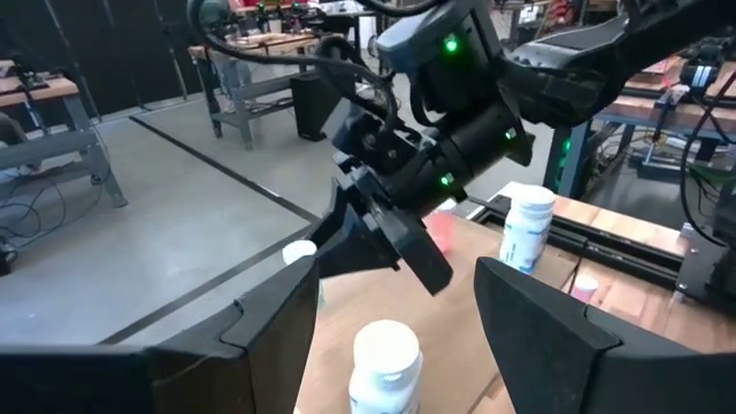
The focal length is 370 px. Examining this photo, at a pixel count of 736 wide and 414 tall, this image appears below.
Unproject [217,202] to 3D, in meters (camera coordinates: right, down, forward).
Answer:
(-1.028, -0.048, 2.506)

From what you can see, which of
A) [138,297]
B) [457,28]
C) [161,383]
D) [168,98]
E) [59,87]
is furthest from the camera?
[168,98]

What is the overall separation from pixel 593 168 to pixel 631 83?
2.871 ft

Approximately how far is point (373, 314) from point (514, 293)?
0.919ft

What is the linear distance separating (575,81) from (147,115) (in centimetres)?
500.3

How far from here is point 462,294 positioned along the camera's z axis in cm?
36.1

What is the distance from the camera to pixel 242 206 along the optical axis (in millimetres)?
2447

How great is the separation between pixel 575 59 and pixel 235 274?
1884mm

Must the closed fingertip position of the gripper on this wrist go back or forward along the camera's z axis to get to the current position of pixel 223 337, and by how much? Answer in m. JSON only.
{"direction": "back", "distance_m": 0.048}

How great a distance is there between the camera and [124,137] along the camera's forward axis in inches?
144.83

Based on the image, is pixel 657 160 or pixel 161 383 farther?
pixel 657 160

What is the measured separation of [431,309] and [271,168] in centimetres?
274.1

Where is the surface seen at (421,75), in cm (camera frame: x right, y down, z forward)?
(3.2, -8.3, 23.0)

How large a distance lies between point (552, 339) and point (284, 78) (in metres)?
3.595

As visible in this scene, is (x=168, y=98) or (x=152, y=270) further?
(x=168, y=98)

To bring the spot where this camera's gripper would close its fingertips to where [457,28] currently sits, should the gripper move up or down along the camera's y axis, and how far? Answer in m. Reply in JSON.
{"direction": "up", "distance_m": 0.124}

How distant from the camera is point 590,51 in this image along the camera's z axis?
226 mm

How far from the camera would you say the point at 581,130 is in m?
1.472

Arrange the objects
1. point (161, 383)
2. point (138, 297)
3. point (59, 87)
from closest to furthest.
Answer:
point (161, 383) < point (138, 297) < point (59, 87)

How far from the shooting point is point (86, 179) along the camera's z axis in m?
2.882

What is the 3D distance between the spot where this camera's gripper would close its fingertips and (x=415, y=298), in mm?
264

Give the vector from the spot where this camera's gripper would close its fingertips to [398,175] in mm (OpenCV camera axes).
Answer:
(9, -43, 150)

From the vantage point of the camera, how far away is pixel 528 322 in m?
0.078

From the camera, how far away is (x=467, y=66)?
0.224 meters

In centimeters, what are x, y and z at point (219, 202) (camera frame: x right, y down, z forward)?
(-102.0, -4.8, 250.5)

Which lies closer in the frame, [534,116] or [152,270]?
[534,116]

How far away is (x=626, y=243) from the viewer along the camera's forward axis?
24.36 inches
